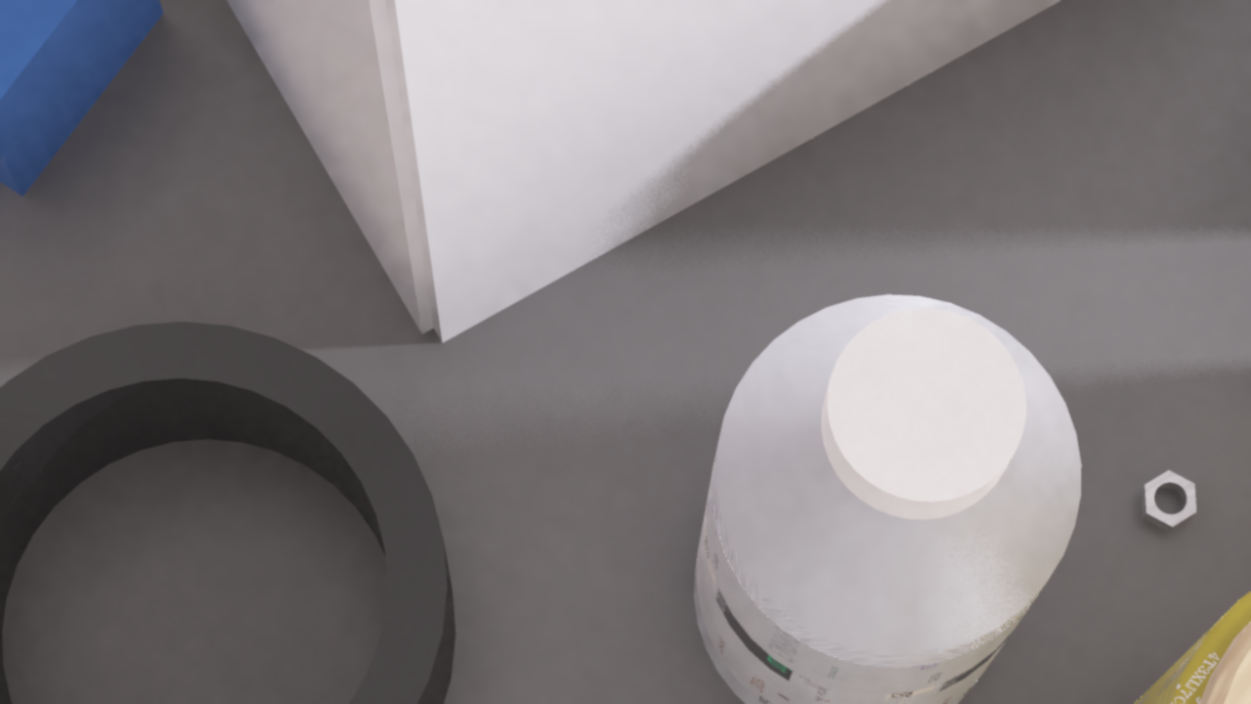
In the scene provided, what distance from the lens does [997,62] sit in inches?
27.18

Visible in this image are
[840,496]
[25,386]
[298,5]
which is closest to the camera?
[840,496]

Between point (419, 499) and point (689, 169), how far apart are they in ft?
0.290

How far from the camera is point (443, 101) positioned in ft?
1.779

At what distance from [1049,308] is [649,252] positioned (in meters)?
0.079

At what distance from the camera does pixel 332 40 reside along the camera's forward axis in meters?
0.561

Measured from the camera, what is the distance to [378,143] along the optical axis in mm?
576

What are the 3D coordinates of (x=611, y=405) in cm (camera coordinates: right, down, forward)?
(-0.3, 1.0, 67.1)

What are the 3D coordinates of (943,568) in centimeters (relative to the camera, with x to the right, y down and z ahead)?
(5.0, 3.4, 54.1)

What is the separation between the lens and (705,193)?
0.679 meters

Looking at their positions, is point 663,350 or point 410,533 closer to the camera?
point 410,533

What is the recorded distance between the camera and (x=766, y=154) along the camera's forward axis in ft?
2.226

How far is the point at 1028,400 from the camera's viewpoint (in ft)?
1.803

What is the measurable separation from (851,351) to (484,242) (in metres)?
0.124

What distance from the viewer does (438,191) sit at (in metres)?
0.583

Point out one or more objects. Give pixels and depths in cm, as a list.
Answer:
- bottle (882,506): 52.4 cm

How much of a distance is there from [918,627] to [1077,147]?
0.166 metres

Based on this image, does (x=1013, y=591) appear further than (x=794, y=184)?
No
